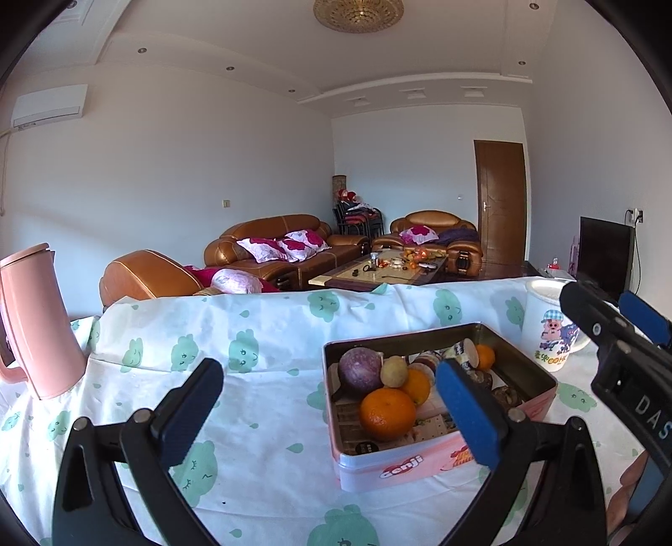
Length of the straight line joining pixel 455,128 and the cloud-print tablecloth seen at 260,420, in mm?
Somewhere around 4710 millimetres.

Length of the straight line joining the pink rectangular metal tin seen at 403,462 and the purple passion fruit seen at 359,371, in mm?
Somewhere around 99 millimetres.

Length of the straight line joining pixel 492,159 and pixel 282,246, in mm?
Somewhere around 3637 millimetres.

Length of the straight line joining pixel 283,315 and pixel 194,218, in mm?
Somewhere around 2535 millimetres.

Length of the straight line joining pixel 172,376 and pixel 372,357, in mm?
Somewhere around 250 millimetres.

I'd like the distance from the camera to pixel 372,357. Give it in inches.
Around 9.1 inches.

